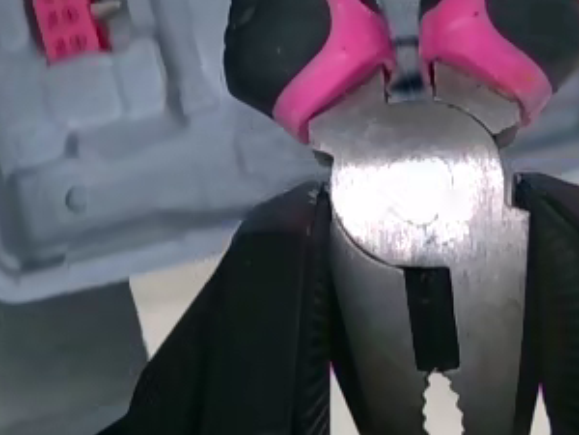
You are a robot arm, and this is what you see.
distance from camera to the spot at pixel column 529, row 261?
0.082 m
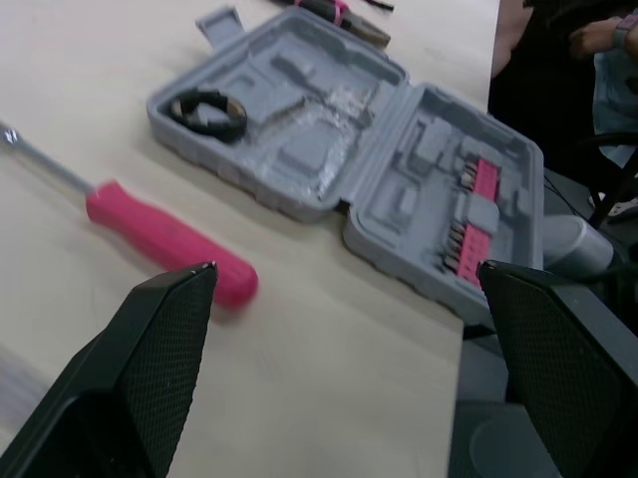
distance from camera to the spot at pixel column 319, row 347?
0.184 m
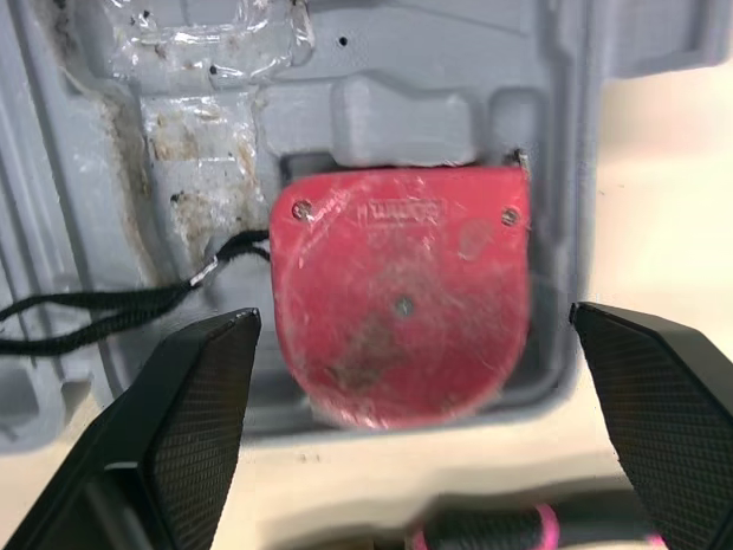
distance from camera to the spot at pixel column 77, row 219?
0.111 m
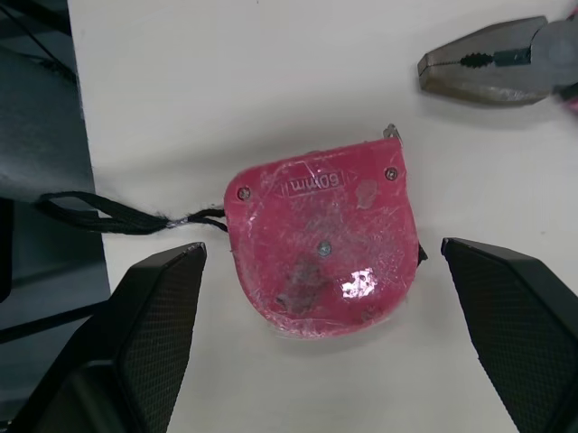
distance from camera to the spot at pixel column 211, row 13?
0.132 m
